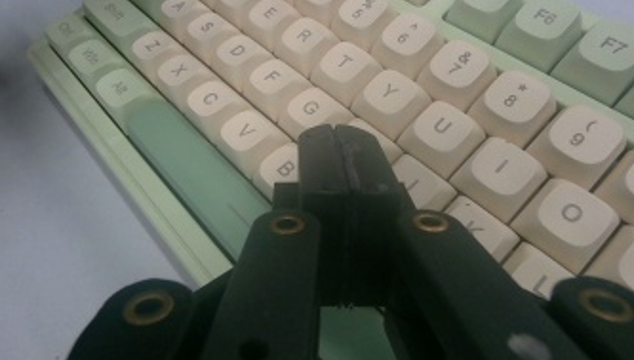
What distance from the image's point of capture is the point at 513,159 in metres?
0.107

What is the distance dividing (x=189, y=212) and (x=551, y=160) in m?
0.101

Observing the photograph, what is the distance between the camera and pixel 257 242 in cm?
6.9

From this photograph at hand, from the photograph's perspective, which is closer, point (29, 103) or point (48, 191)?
point (48, 191)

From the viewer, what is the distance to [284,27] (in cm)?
14.3

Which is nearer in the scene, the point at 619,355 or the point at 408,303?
the point at 619,355

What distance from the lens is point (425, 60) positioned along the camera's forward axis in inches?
4.94

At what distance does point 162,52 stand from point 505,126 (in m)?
0.115

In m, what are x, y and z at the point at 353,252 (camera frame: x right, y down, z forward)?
(0.007, 0.014, 0.080)

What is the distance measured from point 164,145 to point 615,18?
0.181 meters

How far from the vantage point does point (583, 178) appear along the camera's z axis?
104 millimetres

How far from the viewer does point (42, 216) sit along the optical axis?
0.505 ft

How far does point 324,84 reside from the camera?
0.433ft

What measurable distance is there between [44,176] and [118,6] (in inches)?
2.94

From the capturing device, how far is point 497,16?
0.125 m

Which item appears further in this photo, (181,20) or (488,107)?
(181,20)

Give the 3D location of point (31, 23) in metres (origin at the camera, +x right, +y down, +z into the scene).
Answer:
(-0.152, -0.083, 0.211)
